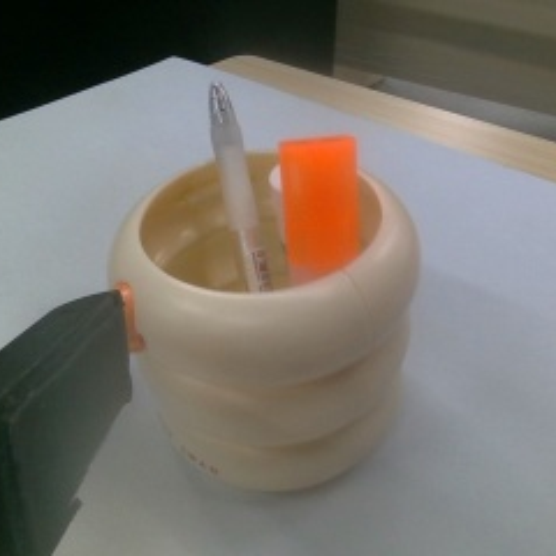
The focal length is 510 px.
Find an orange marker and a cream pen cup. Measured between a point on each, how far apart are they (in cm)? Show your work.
Orange marker: at (320, 186), depth ≈ 15.2 cm
Cream pen cup: at (269, 364), depth ≈ 13.7 cm
Gap in the image plane ≈ 5.3 cm
Depth gap = 15.2 - 13.7 = 1.5 cm
Distance = sqrt(gap in the image plane^2 + depth gap^2) = sqrt(5.3^2 + 1.5^2) = 5.5 cm
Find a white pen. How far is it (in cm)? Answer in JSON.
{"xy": [223, 130], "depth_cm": 17.7}
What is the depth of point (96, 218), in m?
0.332
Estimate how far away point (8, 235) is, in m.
0.323
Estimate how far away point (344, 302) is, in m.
0.136
